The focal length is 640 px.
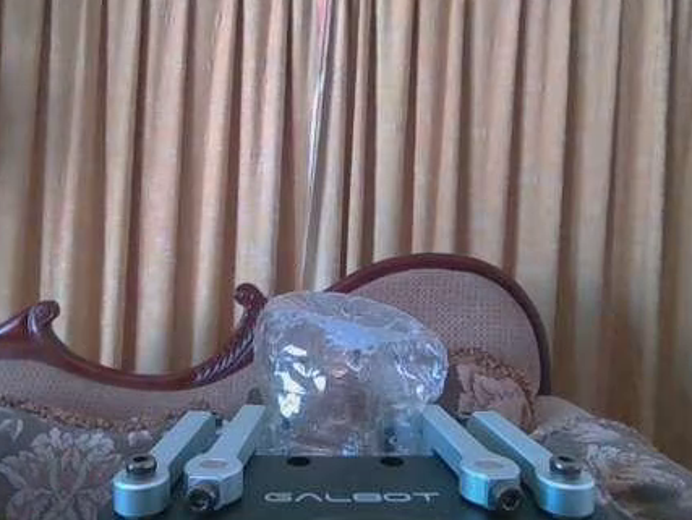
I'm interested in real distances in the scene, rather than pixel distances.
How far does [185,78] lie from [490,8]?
1.11 metres

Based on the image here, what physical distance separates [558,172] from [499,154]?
21.2cm

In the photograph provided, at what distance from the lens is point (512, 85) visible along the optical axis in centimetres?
229.1

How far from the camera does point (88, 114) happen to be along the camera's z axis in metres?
2.20

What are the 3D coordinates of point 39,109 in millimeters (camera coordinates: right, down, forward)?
(-1101, -543, 2194)

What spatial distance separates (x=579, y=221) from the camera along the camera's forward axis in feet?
7.54

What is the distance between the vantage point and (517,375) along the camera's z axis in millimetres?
1491

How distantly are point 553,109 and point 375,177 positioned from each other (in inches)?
26.49

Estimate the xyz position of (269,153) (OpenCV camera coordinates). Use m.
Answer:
(-0.268, -0.375, 2.208)

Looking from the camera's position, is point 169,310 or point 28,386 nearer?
point 28,386

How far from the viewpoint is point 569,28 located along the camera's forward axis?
229.0 cm

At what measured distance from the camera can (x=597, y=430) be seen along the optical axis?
4.532 ft

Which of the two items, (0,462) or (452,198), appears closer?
(0,462)

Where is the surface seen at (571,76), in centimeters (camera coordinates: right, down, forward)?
(79.3, -64.9, 229.3)

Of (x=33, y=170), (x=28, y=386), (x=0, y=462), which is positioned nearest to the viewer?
(x=0, y=462)

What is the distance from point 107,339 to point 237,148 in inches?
32.33

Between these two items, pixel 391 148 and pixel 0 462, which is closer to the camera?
pixel 0 462

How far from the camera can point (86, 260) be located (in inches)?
86.91

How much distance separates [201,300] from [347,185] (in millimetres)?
658

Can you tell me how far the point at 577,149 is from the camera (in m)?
2.30

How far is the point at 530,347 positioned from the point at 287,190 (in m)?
0.98

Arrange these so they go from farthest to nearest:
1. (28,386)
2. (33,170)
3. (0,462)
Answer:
(33,170) > (28,386) > (0,462)

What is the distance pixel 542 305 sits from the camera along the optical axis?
7.461 feet
